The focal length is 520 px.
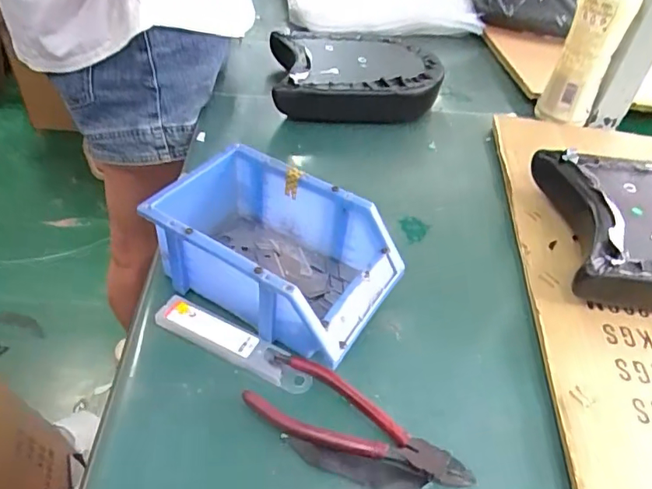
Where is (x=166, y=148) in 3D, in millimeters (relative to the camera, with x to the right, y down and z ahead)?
(-187, -112, 603)

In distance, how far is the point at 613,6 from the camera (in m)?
0.56

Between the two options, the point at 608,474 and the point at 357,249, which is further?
the point at 357,249

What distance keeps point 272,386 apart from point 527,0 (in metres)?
0.80

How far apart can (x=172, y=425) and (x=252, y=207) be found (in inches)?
8.25

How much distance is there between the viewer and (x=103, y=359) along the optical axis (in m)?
1.19

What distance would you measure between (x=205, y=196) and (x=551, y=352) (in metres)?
0.33

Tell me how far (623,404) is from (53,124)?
1.80 metres

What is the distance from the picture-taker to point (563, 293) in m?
0.45

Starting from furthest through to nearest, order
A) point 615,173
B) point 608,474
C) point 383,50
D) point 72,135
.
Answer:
point 72,135
point 383,50
point 615,173
point 608,474

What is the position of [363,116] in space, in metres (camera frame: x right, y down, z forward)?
(0.046, -0.157, 0.634)

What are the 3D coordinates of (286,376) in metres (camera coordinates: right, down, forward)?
(-0.029, 0.096, 0.377)

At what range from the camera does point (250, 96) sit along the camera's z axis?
0.65 meters

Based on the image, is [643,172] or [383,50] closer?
[643,172]

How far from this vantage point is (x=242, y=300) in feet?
1.29

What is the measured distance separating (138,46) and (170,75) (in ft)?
0.16

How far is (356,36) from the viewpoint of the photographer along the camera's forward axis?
73.1 cm

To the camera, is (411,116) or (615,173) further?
(411,116)

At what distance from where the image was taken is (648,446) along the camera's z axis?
0.35 meters

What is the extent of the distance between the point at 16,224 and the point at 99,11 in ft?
3.87

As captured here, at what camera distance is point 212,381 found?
1.211 ft

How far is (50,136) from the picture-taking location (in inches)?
67.39

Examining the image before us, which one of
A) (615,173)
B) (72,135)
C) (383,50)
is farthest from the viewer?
(72,135)
